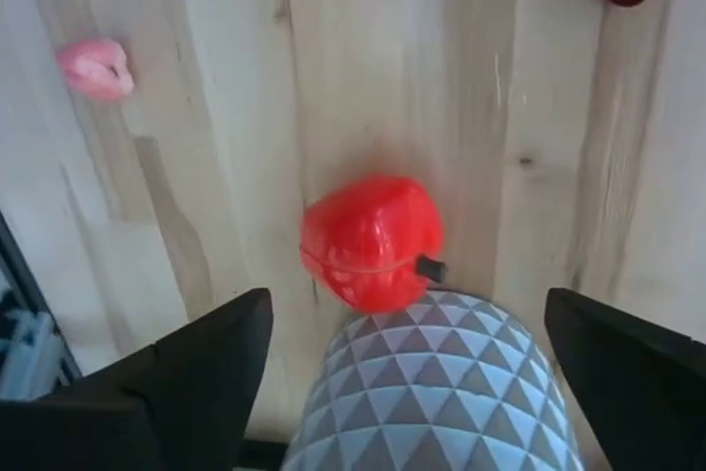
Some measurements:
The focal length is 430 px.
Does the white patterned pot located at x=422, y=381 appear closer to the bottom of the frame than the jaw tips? yes
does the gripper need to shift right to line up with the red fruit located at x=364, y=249 no
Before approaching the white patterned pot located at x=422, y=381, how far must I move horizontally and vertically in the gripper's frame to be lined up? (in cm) right 0.5 centimeters; down 5.2 centimeters
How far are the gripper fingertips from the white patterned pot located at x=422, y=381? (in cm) 6.3 centimeters
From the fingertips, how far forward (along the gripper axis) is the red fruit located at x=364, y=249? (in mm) 54 millimeters
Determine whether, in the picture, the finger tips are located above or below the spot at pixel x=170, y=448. above
